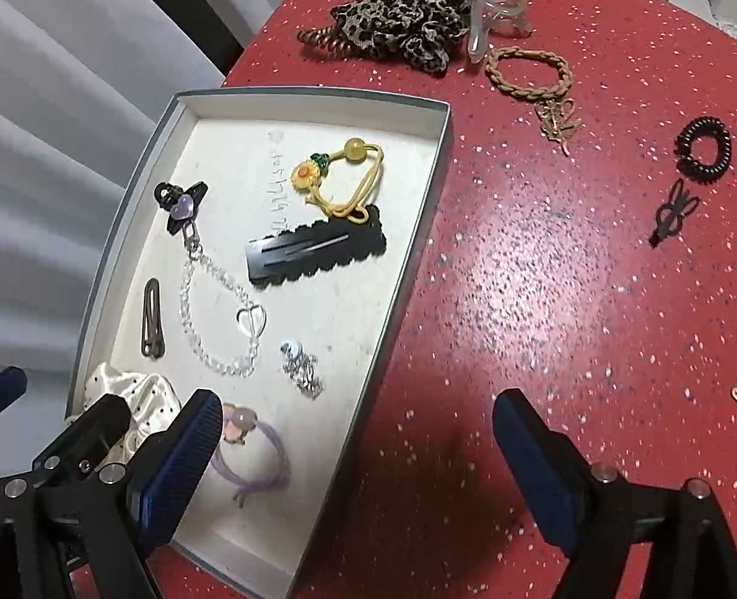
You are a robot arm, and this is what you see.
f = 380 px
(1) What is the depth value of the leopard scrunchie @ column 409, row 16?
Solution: It's 0.202 metres away.
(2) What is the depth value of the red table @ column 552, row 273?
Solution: It's 0.187 metres away.
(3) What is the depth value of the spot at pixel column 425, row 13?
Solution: It's 0.203 metres away.
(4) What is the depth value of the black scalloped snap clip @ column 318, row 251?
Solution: It's 0.210 metres away.
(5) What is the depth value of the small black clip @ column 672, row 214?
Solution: It's 0.169 metres away.
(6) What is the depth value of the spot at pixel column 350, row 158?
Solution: It's 0.216 metres away.
